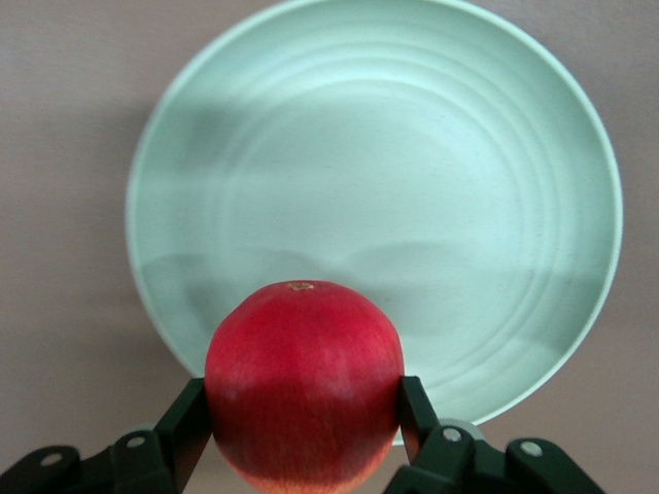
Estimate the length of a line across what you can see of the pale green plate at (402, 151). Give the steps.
Physical span: about 21.9 cm
Edge pixels: (136, 155), (620, 237)
Apparent span = sqrt((620 - 136)^2 + (237 - 155)^2) = 491 px
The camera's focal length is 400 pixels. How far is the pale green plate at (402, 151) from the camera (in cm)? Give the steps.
Distance = focal length * physical span / apparent span = 400 * 21.9 / 491 = 17.8 cm
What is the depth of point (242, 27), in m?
0.158
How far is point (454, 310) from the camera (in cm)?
20.7
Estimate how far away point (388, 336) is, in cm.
14.9
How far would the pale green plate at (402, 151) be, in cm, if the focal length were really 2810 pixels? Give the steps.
Distance = focal length * physical span / apparent span = 2810 * 21.9 / 491 = 125.3 cm
